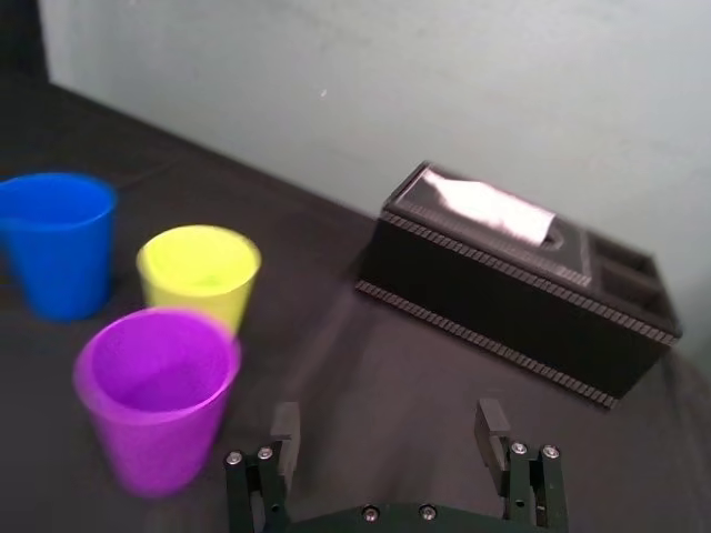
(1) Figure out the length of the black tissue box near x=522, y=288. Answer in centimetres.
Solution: I'd guess 23.7 cm.
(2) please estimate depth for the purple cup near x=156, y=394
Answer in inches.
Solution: I'd estimate 9.5 in.
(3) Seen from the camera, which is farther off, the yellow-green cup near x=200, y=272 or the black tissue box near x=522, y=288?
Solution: The black tissue box, I'd say.
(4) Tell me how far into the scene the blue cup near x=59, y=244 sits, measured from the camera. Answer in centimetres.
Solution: It's roughly 25.3 cm from the lens.
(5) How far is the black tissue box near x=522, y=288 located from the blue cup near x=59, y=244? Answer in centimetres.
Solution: I'd say 31.3 cm.
